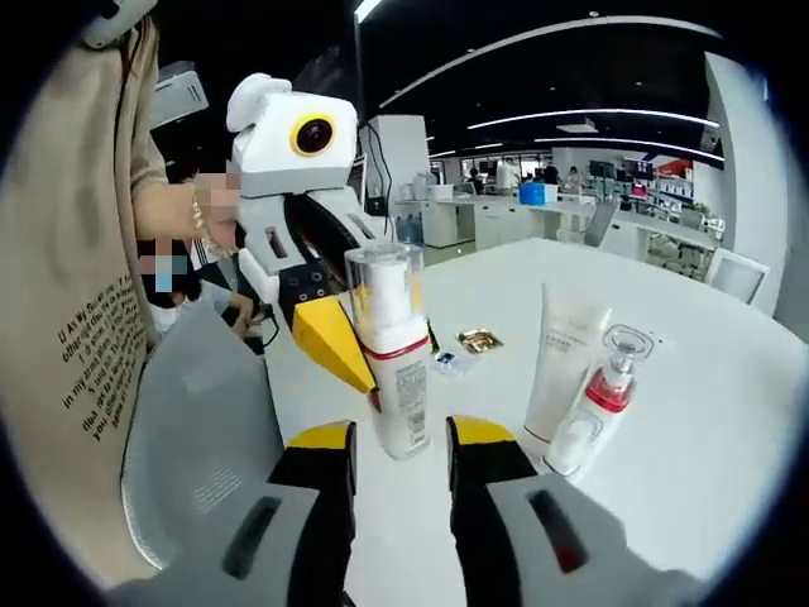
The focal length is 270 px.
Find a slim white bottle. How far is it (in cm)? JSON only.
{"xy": [383, 272], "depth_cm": 9.8}
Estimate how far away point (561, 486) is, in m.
0.051
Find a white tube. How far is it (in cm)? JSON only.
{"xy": [574, 321], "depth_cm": 16.6}
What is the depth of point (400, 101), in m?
3.651
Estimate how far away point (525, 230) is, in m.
2.497
